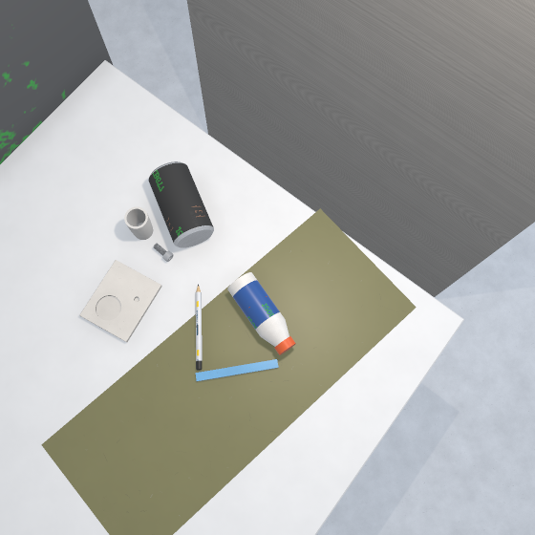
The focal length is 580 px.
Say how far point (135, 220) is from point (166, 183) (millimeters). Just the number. 81
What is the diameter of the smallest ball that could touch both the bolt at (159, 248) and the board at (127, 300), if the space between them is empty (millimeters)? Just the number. 36
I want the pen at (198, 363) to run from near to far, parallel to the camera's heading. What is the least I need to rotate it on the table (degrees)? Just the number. 6
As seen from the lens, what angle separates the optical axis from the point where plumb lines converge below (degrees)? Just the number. 16
